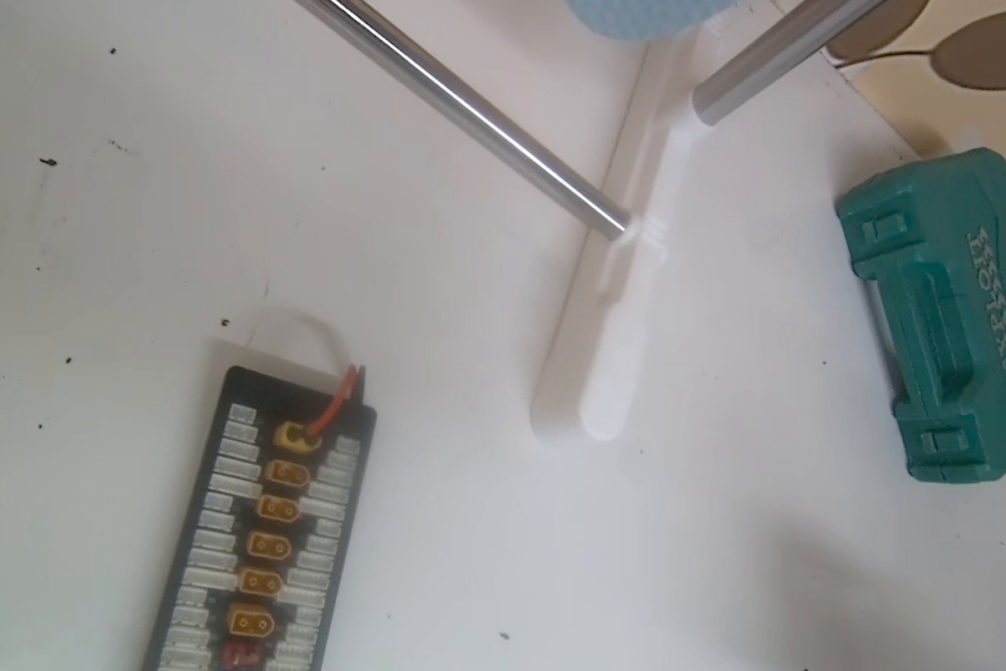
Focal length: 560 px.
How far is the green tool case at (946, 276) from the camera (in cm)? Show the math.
Physical span ≈ 24.0 cm
Edges: (915, 163), (1001, 475)
Span in pixels = √((1001 - 915)² + (475 - 163)²) = 324 px
Distance = focal length · physical span / span in pixels = 560 · 24.0 / 324 = 41.5 cm
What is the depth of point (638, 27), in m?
0.20
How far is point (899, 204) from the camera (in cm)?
43.6
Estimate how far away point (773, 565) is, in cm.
38.5
